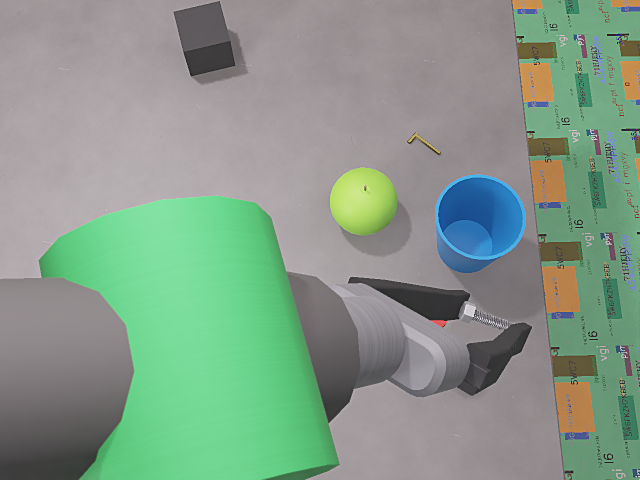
Query: i need the depth for the bolt at [472, 314]
Result: 0.56 meters
Query: Could you tell me how far apart the block at [204, 38] and the point at [479, 266] really are?
Result: 0.38 meters
Query: Depth order question: does the point at [61, 239] come after the block at [204, 38] going away from the camera?
Result: no
Query: Is the point at [127, 322] nearer to the point the photo was taken from than the point at [578, 77]?
Result: yes
Query: Work out which of the cup at [477, 222] and the point at [333, 377] is closer to the camera.
Result: the point at [333, 377]
Query: the depth at the point at [501, 424]?
Result: 0.82 meters
Query: does the point at [479, 266] sit further than 1 meter away from the lens
Result: no
Query: What distance separates the point at [494, 211] from the camera?
Result: 0.84 meters
